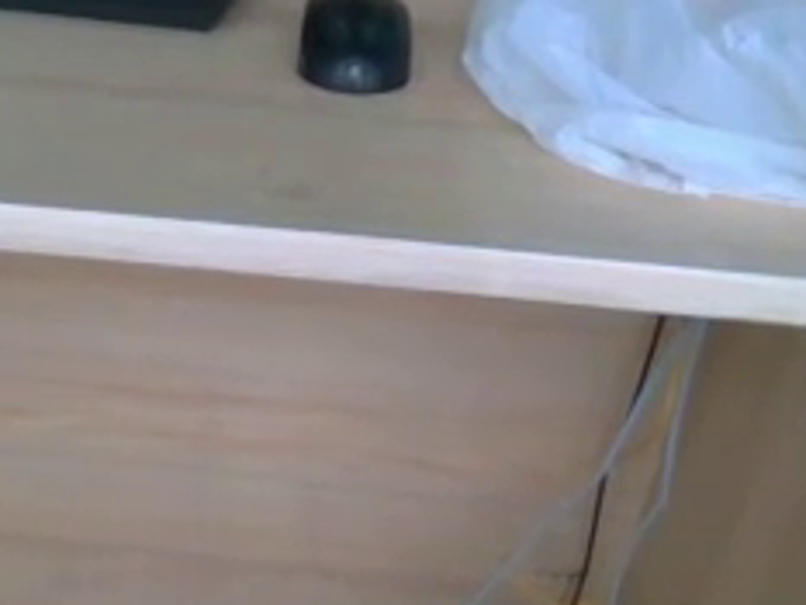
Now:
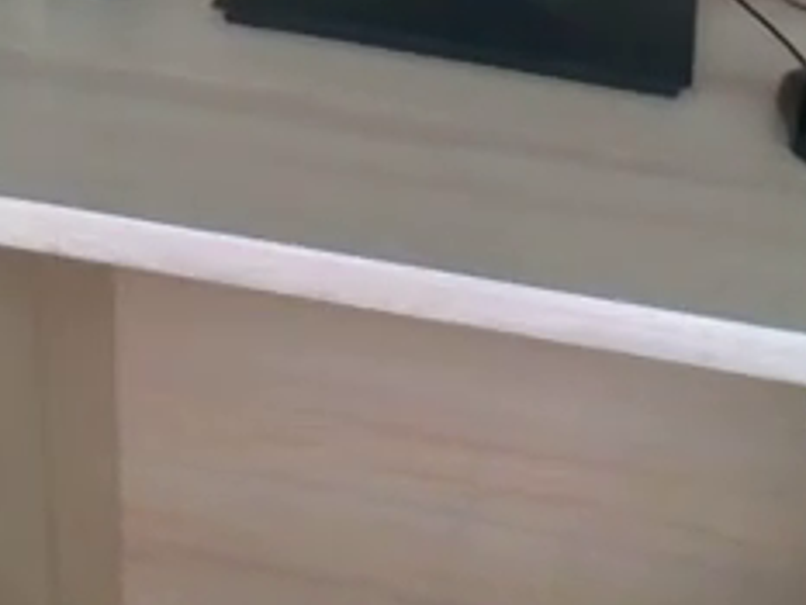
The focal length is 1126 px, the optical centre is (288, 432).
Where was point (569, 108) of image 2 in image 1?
[93, 45]
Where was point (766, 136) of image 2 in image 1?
[284, 60]
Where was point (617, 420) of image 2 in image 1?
[321, 362]
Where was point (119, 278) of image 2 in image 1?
out of view
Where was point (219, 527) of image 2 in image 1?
out of view
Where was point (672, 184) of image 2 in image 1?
[161, 104]
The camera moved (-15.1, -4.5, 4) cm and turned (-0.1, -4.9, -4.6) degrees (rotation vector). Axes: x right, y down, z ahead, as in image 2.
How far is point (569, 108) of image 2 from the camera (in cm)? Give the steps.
Match in image 1: (93, 45)
Lens distortion: small
Without the rotation = (93, 45) rotated by (0.1, 4.9, 4.6) degrees = (222, 36)
Parallax in x = 222 − 569 = -347 px
Pixels from centre = 222 − 288 = -66 px
Depth = (focal length × move right − pixels from centre × move ahead) / parallax = (1126 × (-15.1) − (-66) × 4) / (-347) = (-17002.6 − (-264)) / (-347) = -16738.6 / (-347) = 48.2 cm
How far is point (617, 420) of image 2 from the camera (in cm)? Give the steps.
Match in image 1: (321, 362)
Lens distortion: small
Without the rotation = (321, 362) rotated by (0.1, 4.9, 4.6) degrees = (423, 366)
Parallax in x = 423 − 617 = -194 px
Pixels from centre = 423 − 288 = 135 px
Depth = (focal length × move right − pixels from centre × move ahead) / parallax = (1126 × (-15.1) − 135 × 4) / (-194) = (-17002.6 − 540) / (-194) = -17542.6 / (-194) = 90.4 cm
